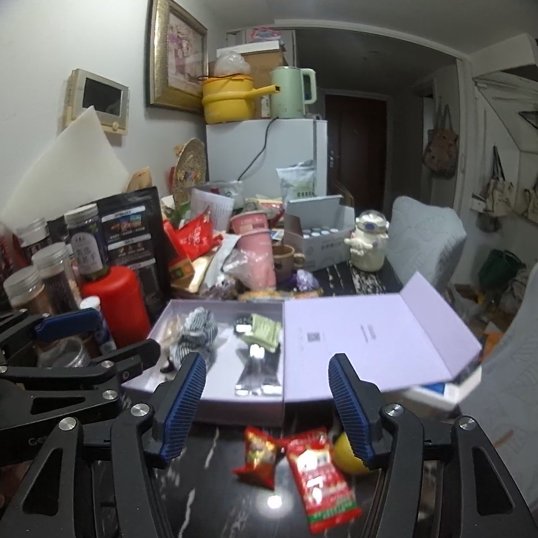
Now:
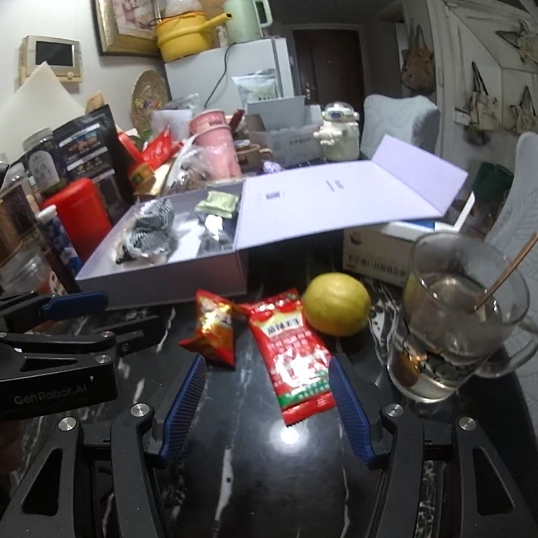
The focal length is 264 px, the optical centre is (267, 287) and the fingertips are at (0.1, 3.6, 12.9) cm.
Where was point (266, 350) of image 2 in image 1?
[299, 480]
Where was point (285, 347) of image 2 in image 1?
[314, 478]
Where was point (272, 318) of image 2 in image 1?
[305, 453]
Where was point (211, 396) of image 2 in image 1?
[255, 510]
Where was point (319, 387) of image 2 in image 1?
[338, 510]
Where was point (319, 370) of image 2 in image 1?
[339, 498]
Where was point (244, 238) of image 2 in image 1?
[289, 391]
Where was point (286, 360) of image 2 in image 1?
[314, 487]
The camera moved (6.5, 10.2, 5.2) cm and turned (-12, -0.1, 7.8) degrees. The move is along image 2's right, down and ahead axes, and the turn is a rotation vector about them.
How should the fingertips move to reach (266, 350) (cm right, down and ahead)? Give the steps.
In image 1: (299, 480)
Lens distortion: too large to triangulate
Estimated depth ≈ 22.7 cm
Right of the camera = (x - centre x) · depth / focal length = (266 - 267) · 22.7 / 264 = -0.1 cm
Down from the camera = (y - centre y) · depth / focal length = (350 - 287) · 22.7 / 264 = 5.4 cm
From the fingertips = (right, down, depth) - fingertips = (-0.1, 5.4, 22.7) - (0.1, 3.6, 12.9) = (-0.2, 1.8, 9.8) cm
Is that point where the fingertips would close? no
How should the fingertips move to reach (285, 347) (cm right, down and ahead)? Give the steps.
In image 1: (314, 478)
Lens distortion: too large to triangulate
Estimated depth ≈ 22.4 cm
Right of the camera = (x - centre x) · depth / focal length = (285 - 267) · 22.4 / 264 = 1.5 cm
Down from the camera = (y - centre y) · depth / focal length = (347 - 287) · 22.4 / 264 = 5.1 cm
From the fingertips = (right, down, depth) - fingertips = (1.5, 5.1, 22.4) - (0.1, 3.6, 12.9) = (1.4, 1.5, 9.5) cm
Is that point where the fingertips would close? no
